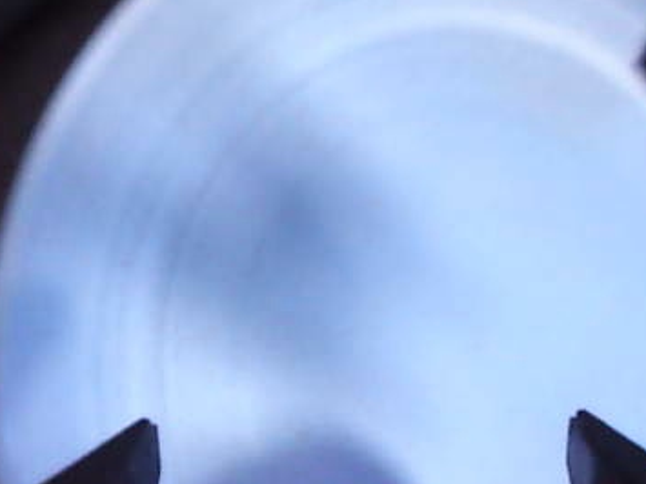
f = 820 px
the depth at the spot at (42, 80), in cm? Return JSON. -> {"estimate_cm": 21.9}
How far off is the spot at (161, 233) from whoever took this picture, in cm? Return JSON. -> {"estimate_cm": 19.5}
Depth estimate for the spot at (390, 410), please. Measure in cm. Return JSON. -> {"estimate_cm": 20.0}
